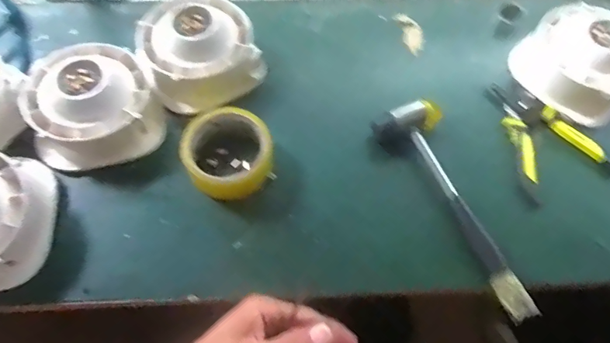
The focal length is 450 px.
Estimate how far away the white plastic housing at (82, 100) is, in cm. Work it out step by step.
Edge pixels: (18, 106), (163, 106)
Real size across the view: about 16.8 cm
Size in pixels = 163 - 18 = 145 px
Depth = focal length * real size / size in pixels = 450 * 16.8 / 145 = 52.1 cm
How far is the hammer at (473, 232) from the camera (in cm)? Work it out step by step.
Edge pixels: (405, 103), (516, 324)
Real size across the view: about 26.5 cm
Size in pixels = sqrt((516 - 405)^2 + (324 - 103)^2) = 247 px
Depth = focal length * real size / size in pixels = 450 * 26.5 / 247 = 48.3 cm
